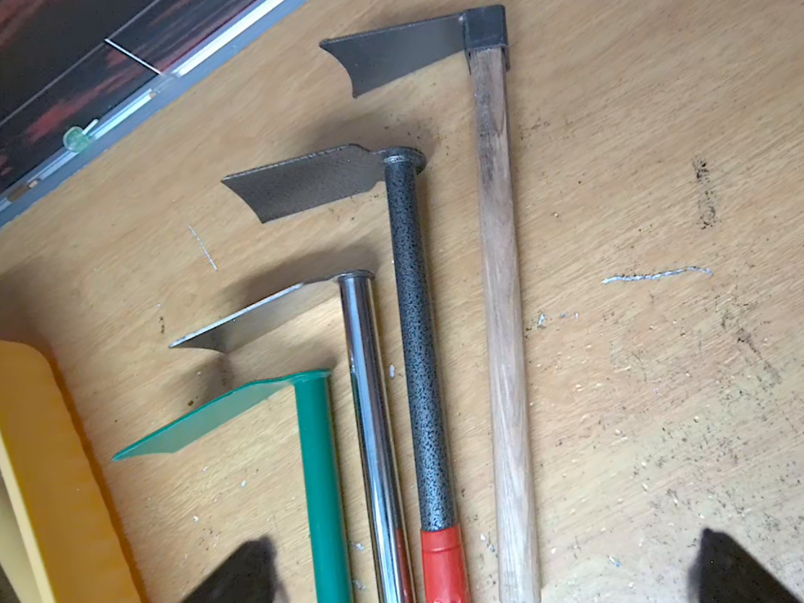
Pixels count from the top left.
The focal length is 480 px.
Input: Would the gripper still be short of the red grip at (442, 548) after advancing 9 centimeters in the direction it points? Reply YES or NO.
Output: YES.
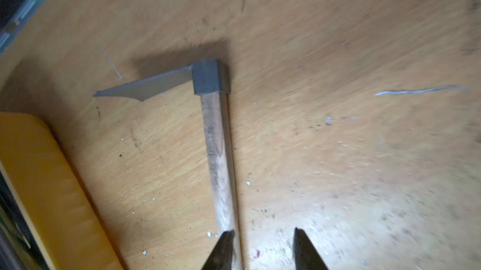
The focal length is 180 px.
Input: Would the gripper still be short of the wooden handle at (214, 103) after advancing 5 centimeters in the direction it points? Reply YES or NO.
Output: YES.
